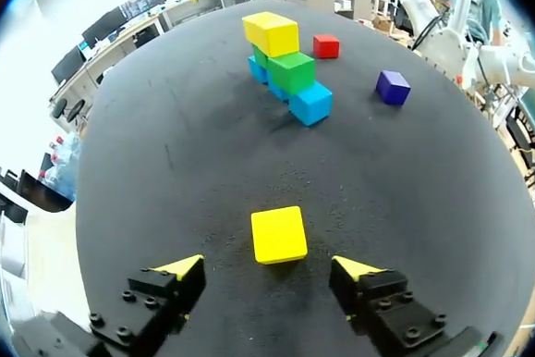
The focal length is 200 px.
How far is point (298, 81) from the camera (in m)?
0.149
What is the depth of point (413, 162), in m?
0.151
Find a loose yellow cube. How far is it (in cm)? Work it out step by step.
Location: (278, 233)
Endpoints: (273, 209), (282, 262)
Size in pixels = sqrt((282 - 273)^2 + (262 - 209)^2) = 54 px
True size: about 3.2 cm
Distance from the camera = focal length * true size / size in pixels = 200 * 3.2 / 54 = 11.9 cm
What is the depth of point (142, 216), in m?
0.163
